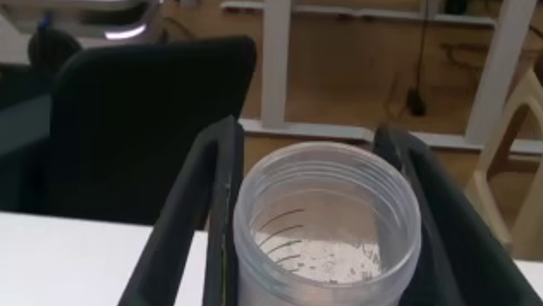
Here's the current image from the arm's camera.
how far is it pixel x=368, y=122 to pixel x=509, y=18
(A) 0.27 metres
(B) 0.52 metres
B
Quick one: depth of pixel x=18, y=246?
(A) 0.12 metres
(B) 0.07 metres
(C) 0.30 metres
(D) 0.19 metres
C
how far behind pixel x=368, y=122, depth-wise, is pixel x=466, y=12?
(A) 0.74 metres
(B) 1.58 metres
A
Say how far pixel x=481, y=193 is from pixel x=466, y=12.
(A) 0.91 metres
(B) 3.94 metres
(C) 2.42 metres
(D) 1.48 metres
D
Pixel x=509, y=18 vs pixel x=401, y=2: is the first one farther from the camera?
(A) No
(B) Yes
A
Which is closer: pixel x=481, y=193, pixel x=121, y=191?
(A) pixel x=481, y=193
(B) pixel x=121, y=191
B
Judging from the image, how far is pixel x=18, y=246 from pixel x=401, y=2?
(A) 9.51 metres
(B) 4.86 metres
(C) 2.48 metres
C
